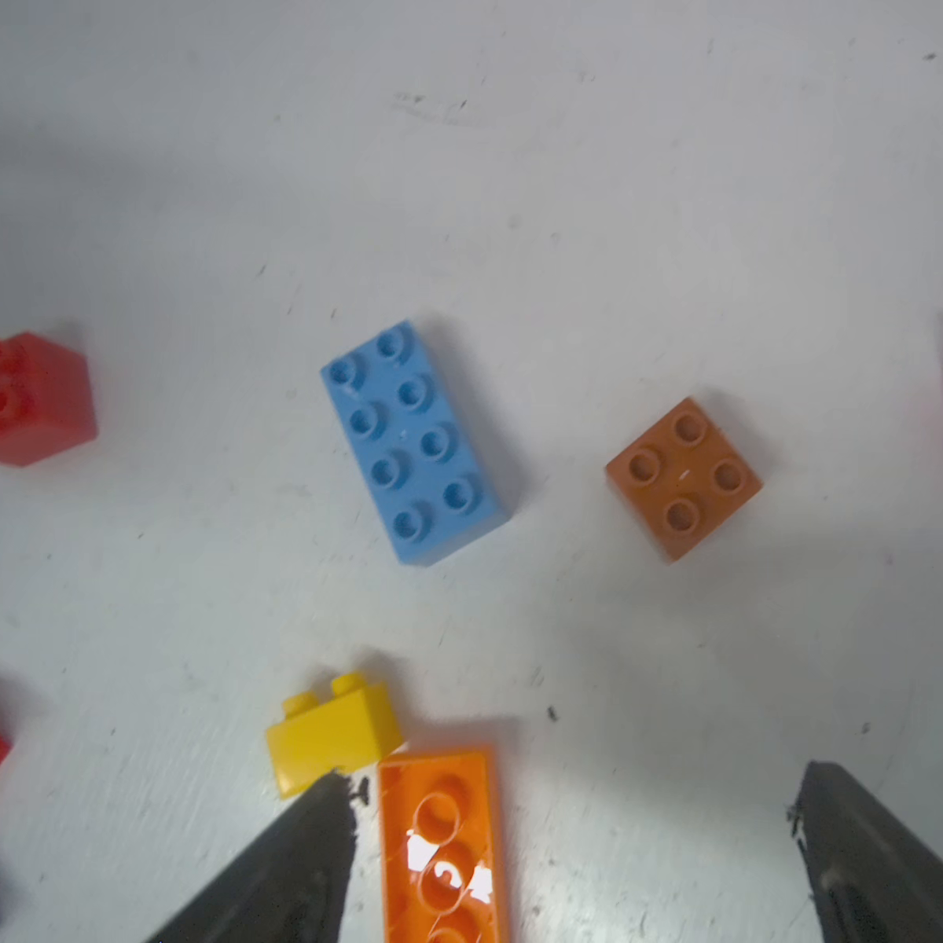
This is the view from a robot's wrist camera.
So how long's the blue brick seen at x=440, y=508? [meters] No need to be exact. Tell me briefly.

I make the blue brick seen at x=440, y=508 about 0.07 meters.

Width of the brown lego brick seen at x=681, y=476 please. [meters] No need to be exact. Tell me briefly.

Roughly 0.03 meters.

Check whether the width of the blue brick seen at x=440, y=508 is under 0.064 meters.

Yes

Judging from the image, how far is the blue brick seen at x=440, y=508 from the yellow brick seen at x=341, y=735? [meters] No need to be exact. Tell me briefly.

They're about 0.07 meters apart.

